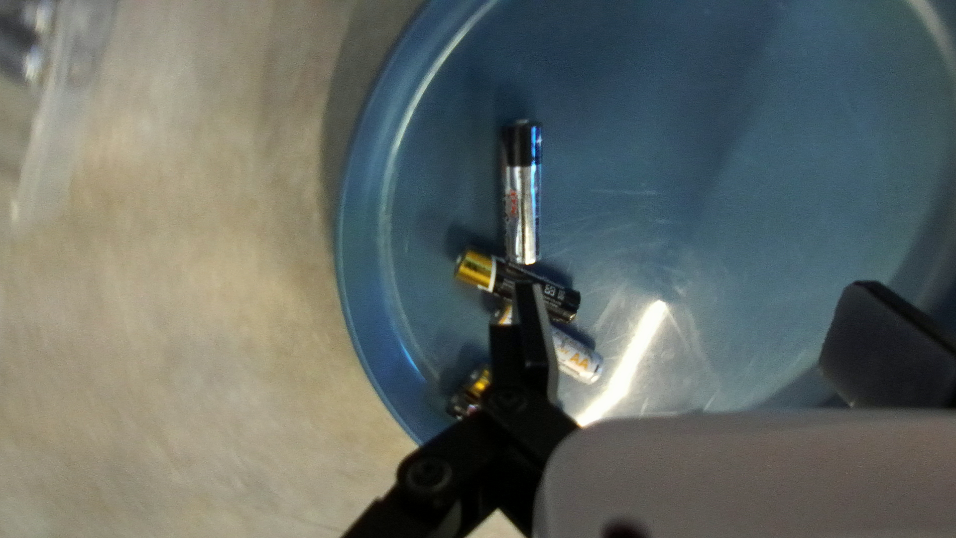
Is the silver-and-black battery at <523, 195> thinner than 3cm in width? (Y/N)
Y
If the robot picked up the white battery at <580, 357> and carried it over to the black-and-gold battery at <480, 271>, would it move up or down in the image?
up
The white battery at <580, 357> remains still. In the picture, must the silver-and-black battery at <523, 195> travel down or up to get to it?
down
